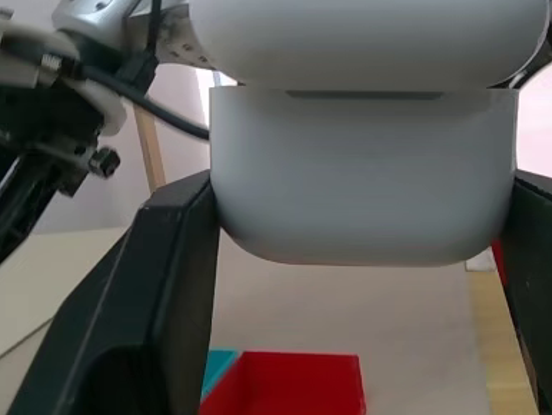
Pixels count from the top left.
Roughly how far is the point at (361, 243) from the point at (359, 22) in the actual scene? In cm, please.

3.6 cm.

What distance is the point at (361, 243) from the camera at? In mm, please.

91 mm.

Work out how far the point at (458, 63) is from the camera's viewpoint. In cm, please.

7.4 cm.

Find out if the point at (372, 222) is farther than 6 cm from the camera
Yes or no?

Yes.

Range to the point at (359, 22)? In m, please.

0.072 m.

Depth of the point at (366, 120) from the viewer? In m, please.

0.085 m.

